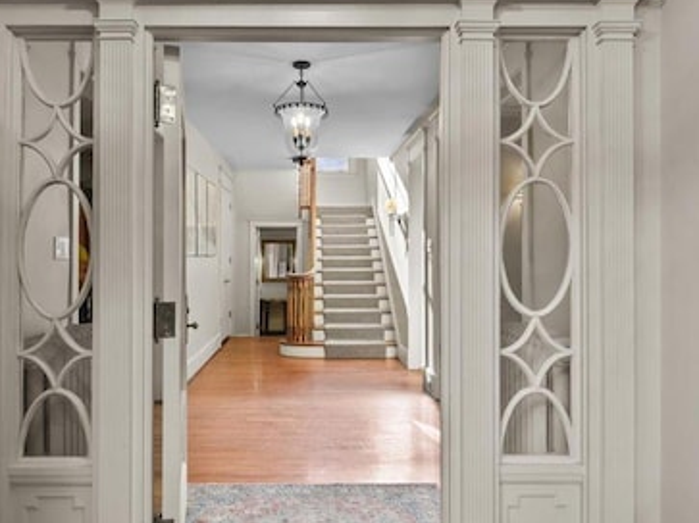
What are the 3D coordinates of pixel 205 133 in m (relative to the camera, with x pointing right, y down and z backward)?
(-1.73, -1.53, -7.61)

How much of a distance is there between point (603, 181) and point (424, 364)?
5192mm

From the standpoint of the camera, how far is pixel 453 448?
2.08 meters

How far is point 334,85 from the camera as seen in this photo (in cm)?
540

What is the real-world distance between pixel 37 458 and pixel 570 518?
5.72ft

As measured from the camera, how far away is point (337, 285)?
960cm

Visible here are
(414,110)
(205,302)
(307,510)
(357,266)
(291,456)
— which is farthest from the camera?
(357,266)

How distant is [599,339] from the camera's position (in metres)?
2.10

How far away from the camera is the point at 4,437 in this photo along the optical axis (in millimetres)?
2021

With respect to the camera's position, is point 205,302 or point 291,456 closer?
point 291,456

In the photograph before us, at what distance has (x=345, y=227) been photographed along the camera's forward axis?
36.4 ft

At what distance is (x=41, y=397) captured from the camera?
2059mm

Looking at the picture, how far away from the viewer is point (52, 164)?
2.06 meters

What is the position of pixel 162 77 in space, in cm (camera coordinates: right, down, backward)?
(-64, -63, -218)

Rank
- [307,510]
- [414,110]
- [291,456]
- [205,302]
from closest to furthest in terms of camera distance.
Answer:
[307,510], [291,456], [414,110], [205,302]

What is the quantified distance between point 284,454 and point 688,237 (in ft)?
9.33

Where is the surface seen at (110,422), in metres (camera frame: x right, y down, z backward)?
(-0.76, 0.51, -2.01)

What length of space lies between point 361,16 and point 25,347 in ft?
5.06

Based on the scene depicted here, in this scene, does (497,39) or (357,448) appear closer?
(497,39)

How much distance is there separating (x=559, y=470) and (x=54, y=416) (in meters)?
1.66

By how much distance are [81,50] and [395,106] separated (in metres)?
4.32

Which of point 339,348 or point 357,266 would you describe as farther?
point 357,266

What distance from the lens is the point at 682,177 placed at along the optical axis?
2.00 m
